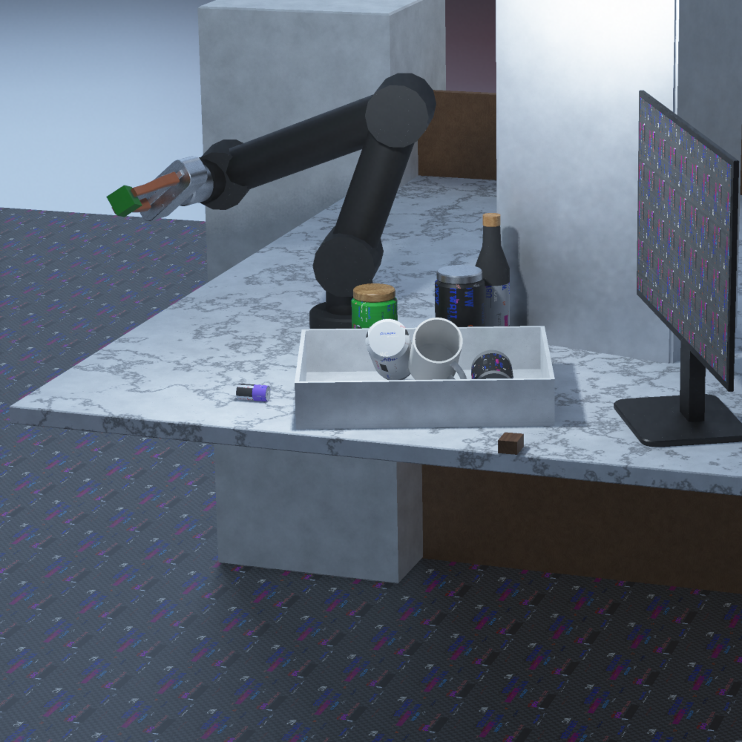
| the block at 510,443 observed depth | 3.85 m |
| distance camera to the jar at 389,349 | 4.04 m |
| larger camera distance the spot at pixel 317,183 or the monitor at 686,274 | The spot at pixel 317,183 |
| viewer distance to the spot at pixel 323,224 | 5.28 m |
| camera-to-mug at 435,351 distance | 4.08 m |
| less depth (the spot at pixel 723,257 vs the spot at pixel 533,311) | The spot at pixel 723,257 |
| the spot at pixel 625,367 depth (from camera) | 4.27 m |
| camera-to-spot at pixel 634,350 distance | 4.32 m |
